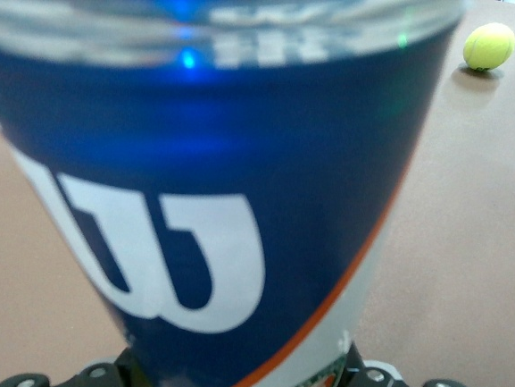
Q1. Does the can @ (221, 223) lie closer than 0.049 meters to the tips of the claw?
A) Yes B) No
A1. B)

